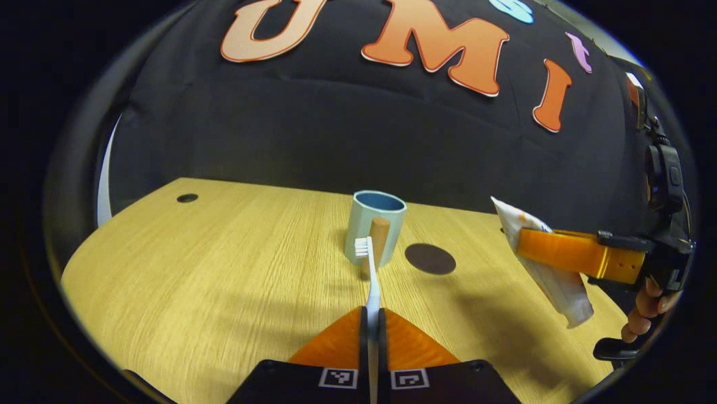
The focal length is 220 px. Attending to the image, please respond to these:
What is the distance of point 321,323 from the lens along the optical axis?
209 mm

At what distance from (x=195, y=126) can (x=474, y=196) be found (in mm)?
889

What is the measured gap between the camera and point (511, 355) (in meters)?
0.160

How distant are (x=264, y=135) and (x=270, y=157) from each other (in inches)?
2.80

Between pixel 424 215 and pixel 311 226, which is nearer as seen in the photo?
pixel 311 226

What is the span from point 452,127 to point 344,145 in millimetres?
292

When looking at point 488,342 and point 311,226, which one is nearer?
point 488,342

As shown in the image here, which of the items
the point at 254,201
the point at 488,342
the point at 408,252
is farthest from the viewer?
the point at 254,201

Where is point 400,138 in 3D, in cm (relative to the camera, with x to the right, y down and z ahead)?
(10.5, -18.4, 52.9)

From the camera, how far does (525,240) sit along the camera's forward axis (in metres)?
0.165

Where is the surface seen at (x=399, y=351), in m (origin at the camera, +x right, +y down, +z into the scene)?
(0.019, 0.080, 0.079)

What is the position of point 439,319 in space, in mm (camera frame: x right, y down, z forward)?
(106, 173, 233)

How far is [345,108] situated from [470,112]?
1.087 ft

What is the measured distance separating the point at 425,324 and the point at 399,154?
45.5 centimetres

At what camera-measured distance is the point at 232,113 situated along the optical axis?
0.464 m

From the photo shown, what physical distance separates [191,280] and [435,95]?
651 mm

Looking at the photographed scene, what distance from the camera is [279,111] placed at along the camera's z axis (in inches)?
18.76

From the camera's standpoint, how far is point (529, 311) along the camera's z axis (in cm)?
23.8

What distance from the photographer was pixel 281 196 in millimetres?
530

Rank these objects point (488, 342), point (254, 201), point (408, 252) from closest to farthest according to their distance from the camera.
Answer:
point (488, 342), point (408, 252), point (254, 201)

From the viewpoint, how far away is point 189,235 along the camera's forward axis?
304 mm

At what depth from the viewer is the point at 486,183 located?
0.603 m
